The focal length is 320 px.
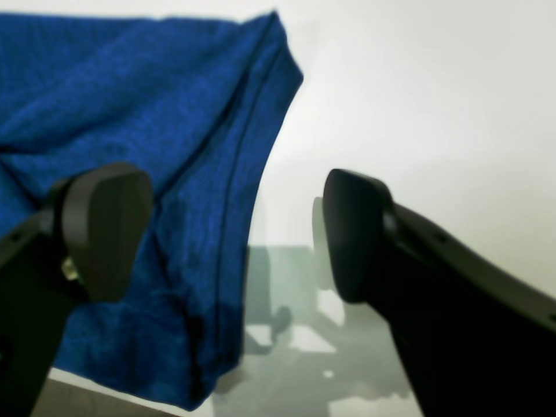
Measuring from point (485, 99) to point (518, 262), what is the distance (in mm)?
87

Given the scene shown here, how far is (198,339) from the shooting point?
17.5cm

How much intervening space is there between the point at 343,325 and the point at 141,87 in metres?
0.168

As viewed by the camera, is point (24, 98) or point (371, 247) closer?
point (371, 247)

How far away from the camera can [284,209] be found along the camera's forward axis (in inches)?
6.77

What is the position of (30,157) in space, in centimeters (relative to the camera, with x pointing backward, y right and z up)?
(-16.4, -13.8, 2.9)

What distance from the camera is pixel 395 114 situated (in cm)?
16.8

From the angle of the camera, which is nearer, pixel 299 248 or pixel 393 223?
pixel 393 223

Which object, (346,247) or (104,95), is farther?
(104,95)

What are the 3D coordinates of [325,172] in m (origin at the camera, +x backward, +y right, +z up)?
(-0.170, 0.024, 0.019)

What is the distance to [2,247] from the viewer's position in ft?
0.198

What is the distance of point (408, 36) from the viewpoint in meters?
0.164

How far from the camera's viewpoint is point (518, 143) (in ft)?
0.566

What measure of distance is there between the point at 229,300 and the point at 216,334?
0.022 meters

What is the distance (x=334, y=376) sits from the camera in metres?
0.185

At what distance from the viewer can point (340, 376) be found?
0.185m

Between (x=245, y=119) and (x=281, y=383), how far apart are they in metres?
0.149

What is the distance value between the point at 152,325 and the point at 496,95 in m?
0.216

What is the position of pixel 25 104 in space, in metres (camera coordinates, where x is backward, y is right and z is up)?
(-0.158, -0.137, 0.056)

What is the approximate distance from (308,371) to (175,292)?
0.089m

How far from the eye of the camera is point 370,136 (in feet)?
0.555
